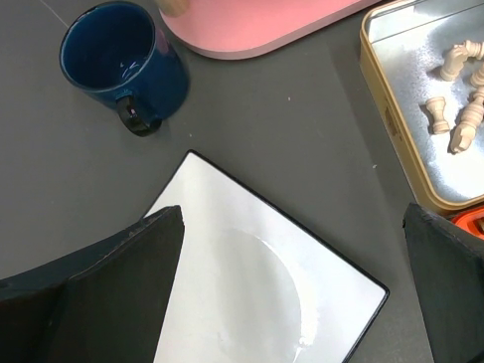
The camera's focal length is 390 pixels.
**what is distance of the dark blue mug to the camera
No need to be exact. Say it as you would aloud.**
thirty-eight centimetres

**How much left-right adjustment before the fingers are lined up with the dark blue mug? No need to be exact. Say it as you would aloud.**
left seventeen centimetres

